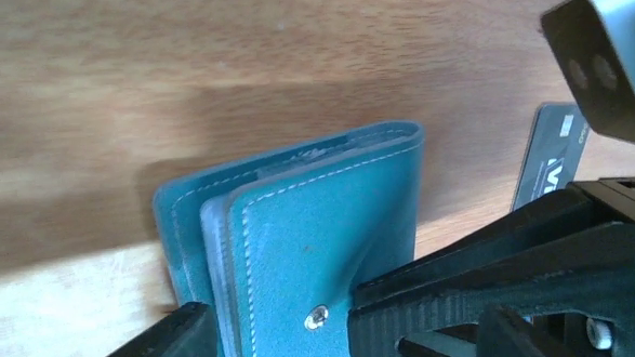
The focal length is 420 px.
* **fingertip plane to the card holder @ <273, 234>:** 1.7 centimeters
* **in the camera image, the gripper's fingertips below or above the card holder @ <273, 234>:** below
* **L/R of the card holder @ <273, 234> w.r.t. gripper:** left
